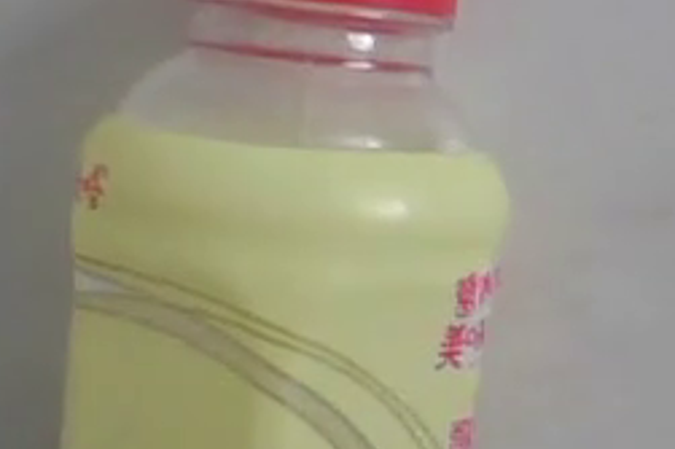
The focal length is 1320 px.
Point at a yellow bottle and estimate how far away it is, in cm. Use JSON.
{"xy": [289, 219], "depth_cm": 16.6}
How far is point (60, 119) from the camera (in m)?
0.232
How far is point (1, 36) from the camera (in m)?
0.231
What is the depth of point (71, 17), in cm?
23.0
